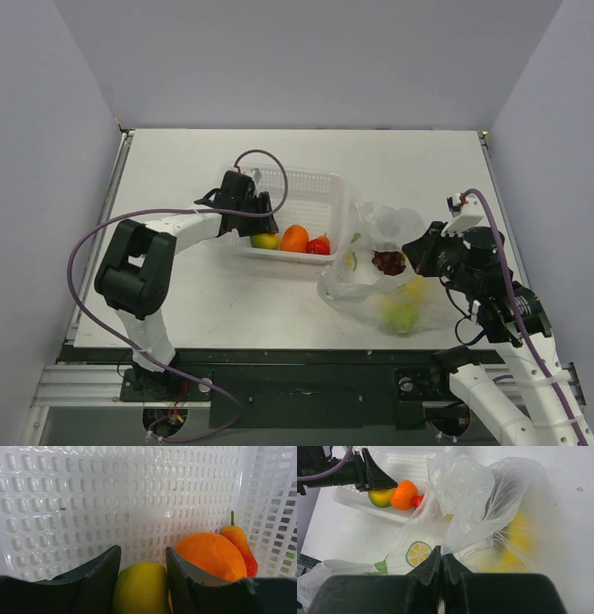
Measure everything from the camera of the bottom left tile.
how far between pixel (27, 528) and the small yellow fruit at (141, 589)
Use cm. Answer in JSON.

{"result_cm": 11.1}

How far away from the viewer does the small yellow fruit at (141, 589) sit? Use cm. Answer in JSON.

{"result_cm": 10.6}

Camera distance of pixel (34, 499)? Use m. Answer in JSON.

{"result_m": 0.125}

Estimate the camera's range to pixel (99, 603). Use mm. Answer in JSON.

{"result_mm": 86}

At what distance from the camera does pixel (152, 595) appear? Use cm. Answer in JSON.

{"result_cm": 10.5}

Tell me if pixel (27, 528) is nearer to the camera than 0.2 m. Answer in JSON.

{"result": true}

